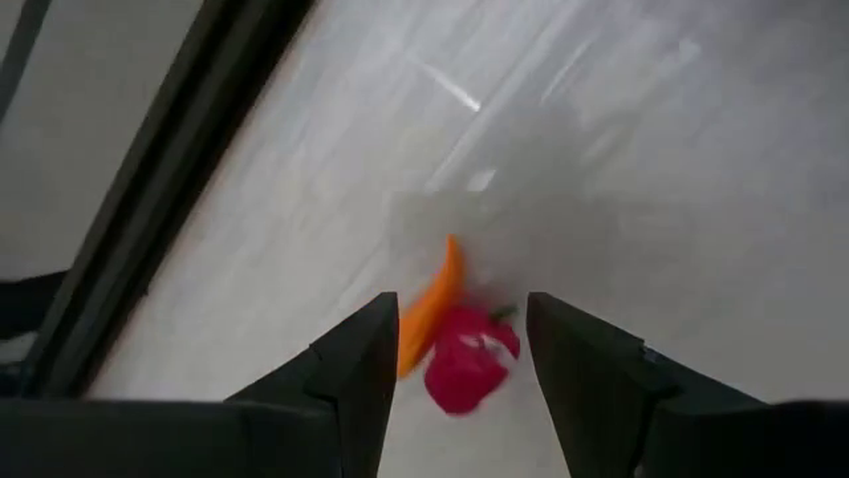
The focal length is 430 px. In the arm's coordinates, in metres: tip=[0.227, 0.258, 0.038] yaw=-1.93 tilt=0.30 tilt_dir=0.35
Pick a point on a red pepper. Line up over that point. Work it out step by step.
Red pepper: pixel (475, 345)
Spot straight below the gripper: (479, 286)
Gap right in the image ~ 0.000 m
Gap up in the image ~ -0.014 m
Image right, in the arm's axes = (cos(yaw), sin(yaw)) = (cos(-1.93), sin(-1.93)) = (-0.352, -0.936)
Image up, in the arm's axes = (-sin(yaw), cos(yaw)) = (0.936, -0.352)
Move = gap right * image right + gap up * image up = 0.000 * (-0.352, -0.936) + (-0.014) * (0.936, -0.352) = (-0.013, 0.005) m
New position = tip + move = (0.227, 0.258) + (-0.013, 0.005) = (0.214, 0.263) m
Distance to move = sqrt((-0.013)**2 + 0.005**2) = 0.014 m
Lined up before the move (within 0.02 m)? 0.014 < 0.02, so yes
